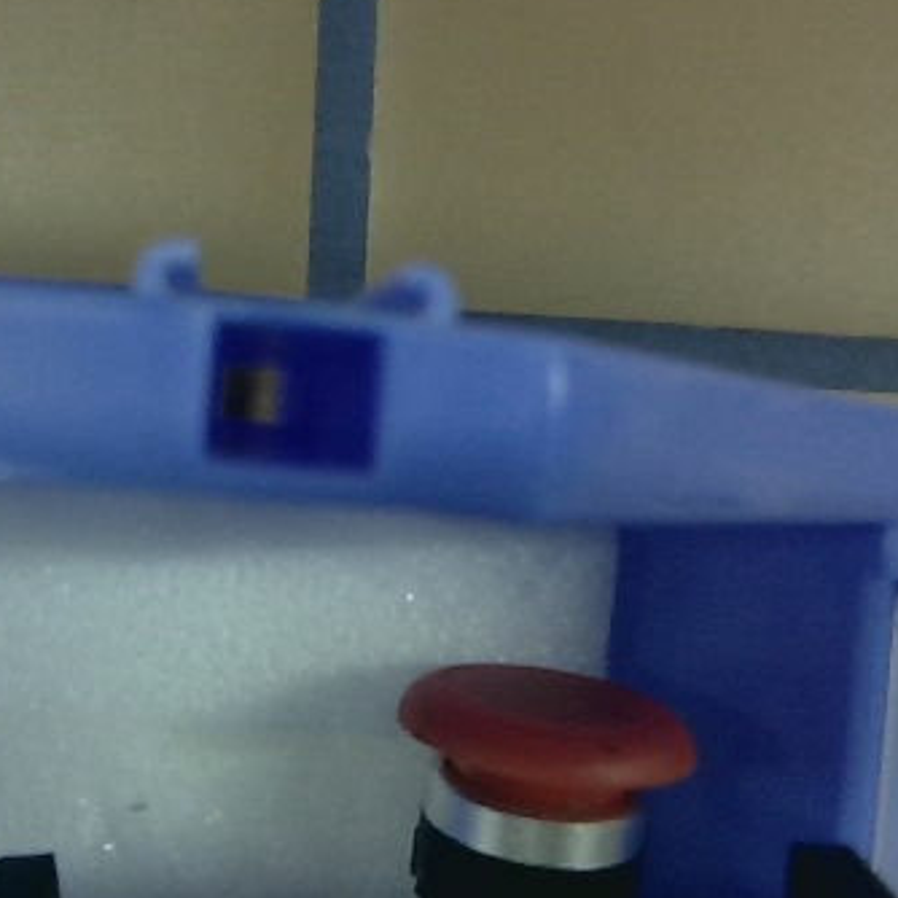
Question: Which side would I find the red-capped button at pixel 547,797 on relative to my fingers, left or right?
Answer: right

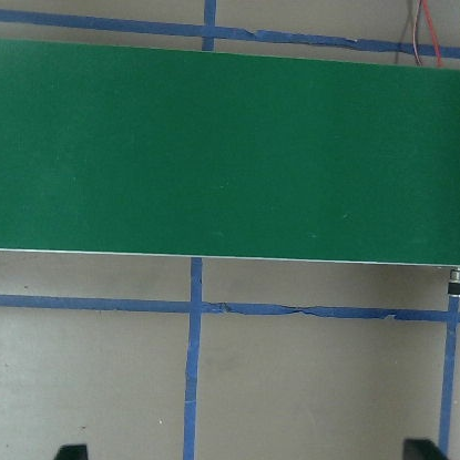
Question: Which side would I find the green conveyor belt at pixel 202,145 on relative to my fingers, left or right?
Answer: left

